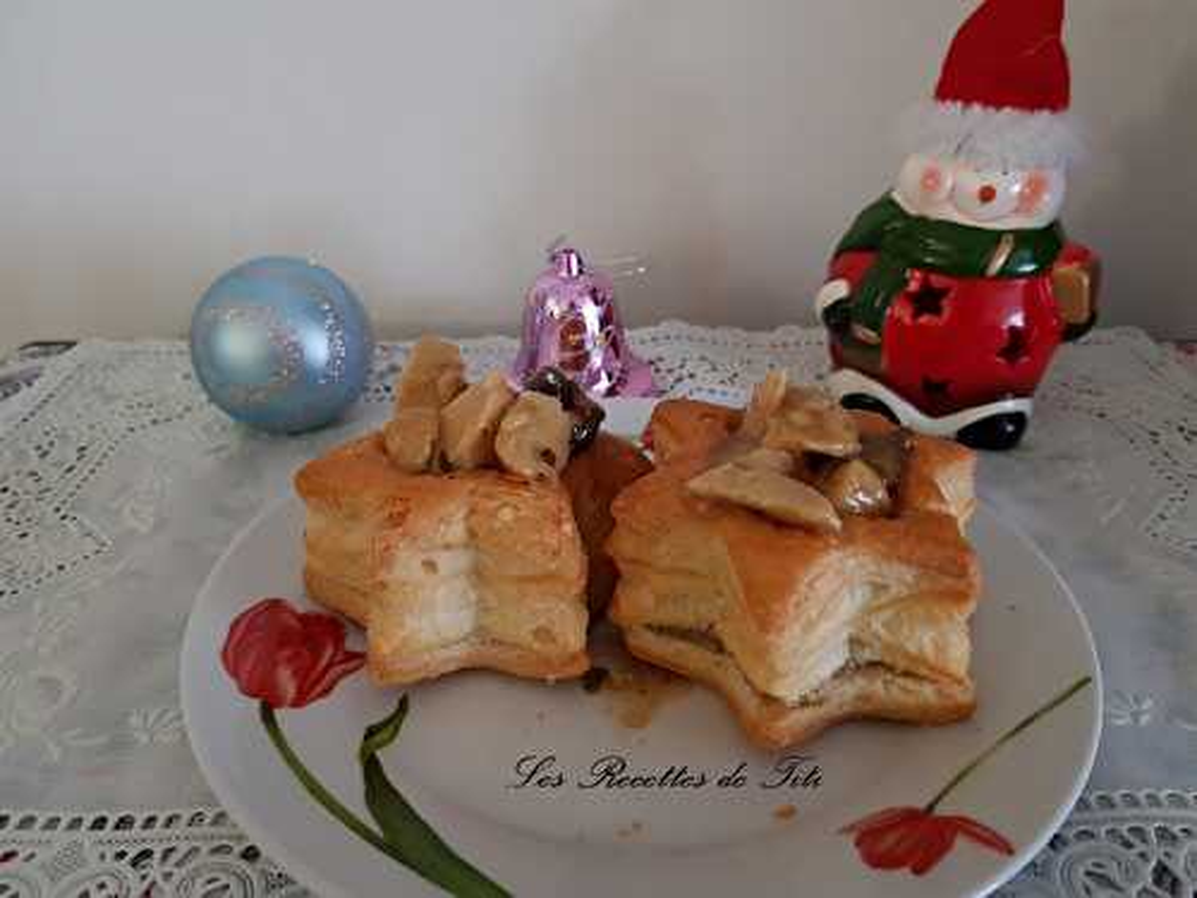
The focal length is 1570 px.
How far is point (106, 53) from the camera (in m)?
0.563
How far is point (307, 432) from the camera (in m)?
0.537
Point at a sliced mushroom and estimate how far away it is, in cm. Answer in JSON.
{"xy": [769, 496], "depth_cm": 36.9}
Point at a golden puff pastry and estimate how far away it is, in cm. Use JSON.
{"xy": [800, 587], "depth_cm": 36.1}
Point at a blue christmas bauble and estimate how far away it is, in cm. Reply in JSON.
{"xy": [281, 346], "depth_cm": 50.6}
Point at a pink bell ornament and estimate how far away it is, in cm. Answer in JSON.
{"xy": [578, 331], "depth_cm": 53.5}
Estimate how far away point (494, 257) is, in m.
0.605
